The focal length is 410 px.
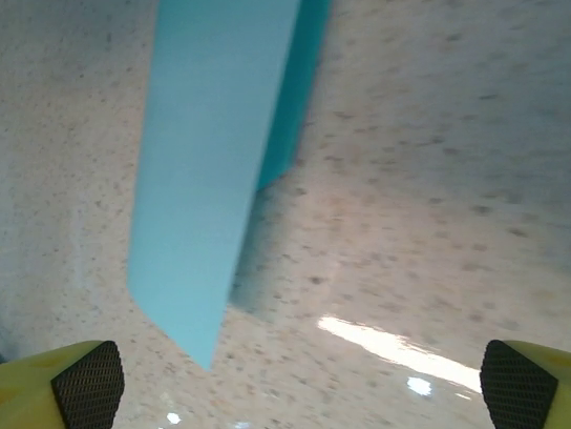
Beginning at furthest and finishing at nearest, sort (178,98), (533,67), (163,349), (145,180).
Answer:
(163,349)
(145,180)
(178,98)
(533,67)

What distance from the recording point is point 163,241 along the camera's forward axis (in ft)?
0.67

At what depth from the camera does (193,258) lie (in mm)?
189

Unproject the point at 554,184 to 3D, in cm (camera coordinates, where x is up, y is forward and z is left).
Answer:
(0.8, 11.3, -7.6)

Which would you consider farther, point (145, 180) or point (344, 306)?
point (145, 180)

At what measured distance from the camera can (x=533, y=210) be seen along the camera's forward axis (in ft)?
0.39

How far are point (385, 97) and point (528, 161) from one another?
0.166 ft

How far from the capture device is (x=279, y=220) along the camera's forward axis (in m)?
0.18

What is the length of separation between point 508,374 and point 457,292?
54 millimetres

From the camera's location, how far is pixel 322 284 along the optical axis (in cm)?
16.8

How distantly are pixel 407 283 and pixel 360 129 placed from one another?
0.06m

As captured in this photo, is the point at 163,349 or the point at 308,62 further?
the point at 163,349

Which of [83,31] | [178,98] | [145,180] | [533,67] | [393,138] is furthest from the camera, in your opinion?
[83,31]

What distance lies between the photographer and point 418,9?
0.13 metres

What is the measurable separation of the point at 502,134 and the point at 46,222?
0.33 m

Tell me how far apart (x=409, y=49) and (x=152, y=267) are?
0.16m

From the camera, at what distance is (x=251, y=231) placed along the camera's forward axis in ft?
0.62

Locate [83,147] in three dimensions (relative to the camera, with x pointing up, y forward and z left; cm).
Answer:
(4.6, 28.3, 13.8)

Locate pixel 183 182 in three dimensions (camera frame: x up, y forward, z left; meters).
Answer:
(0.015, 0.194, 0.048)

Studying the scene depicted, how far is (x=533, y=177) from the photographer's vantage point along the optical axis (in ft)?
0.38

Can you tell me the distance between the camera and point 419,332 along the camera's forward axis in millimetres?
143

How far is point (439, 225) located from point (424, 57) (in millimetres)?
56
